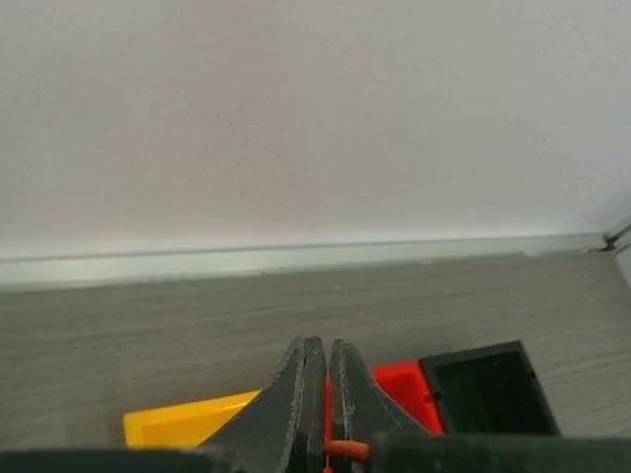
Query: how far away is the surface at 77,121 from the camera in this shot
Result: The depth is 15.5 inches.
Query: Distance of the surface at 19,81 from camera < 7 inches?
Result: no
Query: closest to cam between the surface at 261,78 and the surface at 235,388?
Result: The surface at 261,78, I think.
